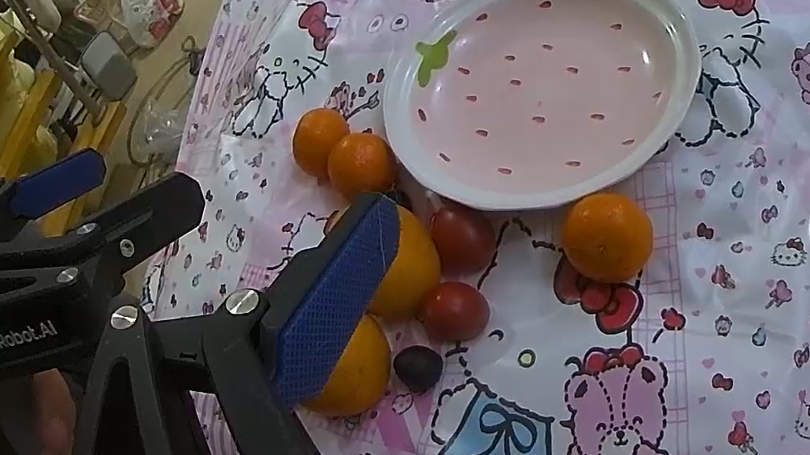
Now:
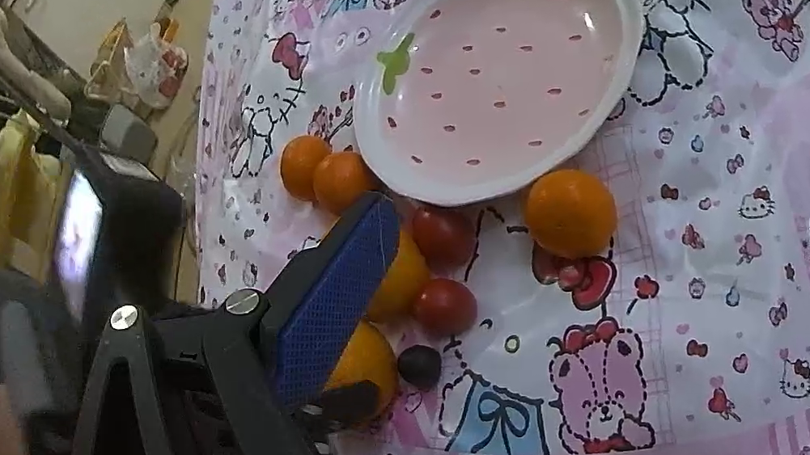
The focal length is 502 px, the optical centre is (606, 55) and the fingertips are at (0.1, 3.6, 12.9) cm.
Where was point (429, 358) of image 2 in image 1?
[430, 361]
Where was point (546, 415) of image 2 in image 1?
[556, 434]
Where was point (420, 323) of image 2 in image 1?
[423, 325]
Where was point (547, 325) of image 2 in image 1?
[566, 344]
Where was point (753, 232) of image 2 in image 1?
[785, 279]
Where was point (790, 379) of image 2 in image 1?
[803, 420]
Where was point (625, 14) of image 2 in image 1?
[681, 55]
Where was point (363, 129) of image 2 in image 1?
[392, 115]
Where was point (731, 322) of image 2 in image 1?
[757, 361]
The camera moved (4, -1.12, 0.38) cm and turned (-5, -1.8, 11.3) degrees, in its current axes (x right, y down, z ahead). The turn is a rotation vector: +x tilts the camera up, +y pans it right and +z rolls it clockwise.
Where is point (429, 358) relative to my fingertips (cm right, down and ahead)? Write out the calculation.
Match in image 1: (430, 361)
Lens distortion: too large to triangulate
Depth by eye ≈ 20.4 cm
Right of the camera ≈ -8.8 cm
Down from the camera ≈ 15.1 cm
Offset = (right, down, depth) - fingertips = (-8.8, 15.1, 20.4) - (0.1, 3.6, 12.9) = (-8.9, 11.5, 7.5) cm
Between the fingers? no
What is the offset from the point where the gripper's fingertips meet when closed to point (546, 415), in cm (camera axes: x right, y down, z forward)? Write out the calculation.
Match in image 1: (556, 434)
Lens distortion: too large to triangulate
Depth by eye ≈ 17.4 cm
Right of the camera ≈ -2.6 cm
Down from the camera ≈ 15.6 cm
Offset = (right, down, depth) - fingertips = (-2.6, 15.6, 17.4) - (0.1, 3.6, 12.9) = (-2.7, 12.0, 4.5) cm
Between the fingers? no
